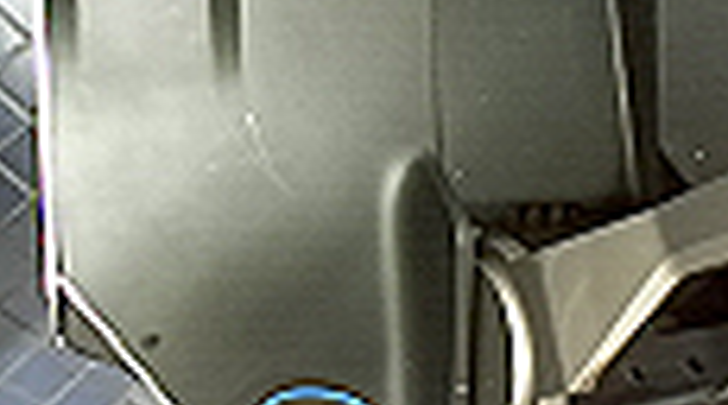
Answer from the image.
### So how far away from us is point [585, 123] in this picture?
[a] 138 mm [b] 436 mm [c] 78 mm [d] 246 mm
[b] 436 mm

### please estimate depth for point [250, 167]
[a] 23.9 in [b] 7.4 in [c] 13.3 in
[c] 13.3 in

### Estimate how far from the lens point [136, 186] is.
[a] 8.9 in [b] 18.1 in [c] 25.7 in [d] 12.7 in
[d] 12.7 in

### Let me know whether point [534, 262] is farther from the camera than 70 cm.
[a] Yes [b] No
[b] No

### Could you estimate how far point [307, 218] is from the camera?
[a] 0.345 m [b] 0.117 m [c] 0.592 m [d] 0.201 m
[a] 0.345 m

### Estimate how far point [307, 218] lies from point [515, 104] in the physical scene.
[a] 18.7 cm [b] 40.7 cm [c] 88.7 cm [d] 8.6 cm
[a] 18.7 cm

